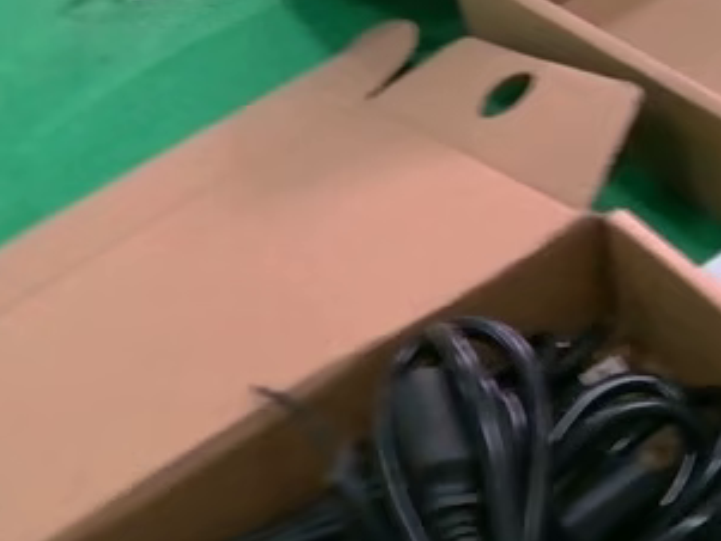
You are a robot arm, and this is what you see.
What distance separates the spot at (x=85, y=25) from the camera (cm)?

58.7

i need the depth for the spot at (x=389, y=398)
(in cm)

24.6

How far away does the spot at (x=427, y=336) sit from the point where this was shot (cm)?

25.5

I need the actual distance from the spot at (x=427, y=336) to the spot at (x=267, y=453), not the on-screen one. (in cm)

6.2

please estimate depth for the spot at (x=576, y=242)
(in cm)

29.0

